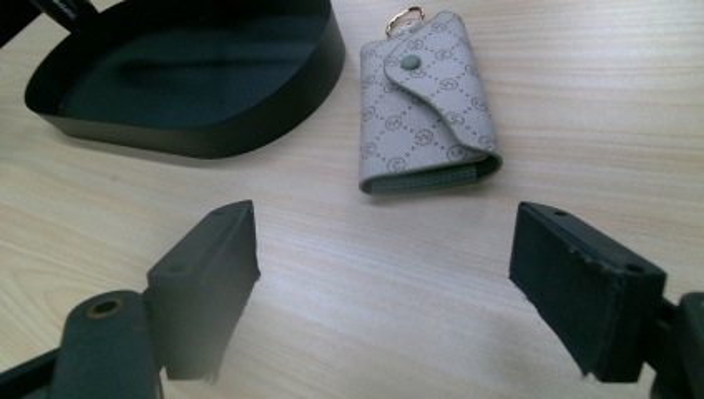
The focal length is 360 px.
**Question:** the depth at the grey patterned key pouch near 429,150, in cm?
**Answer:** 16 centimetres

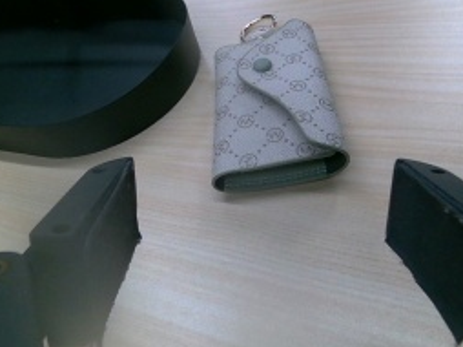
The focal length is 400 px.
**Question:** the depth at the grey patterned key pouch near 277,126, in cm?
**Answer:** 19 centimetres

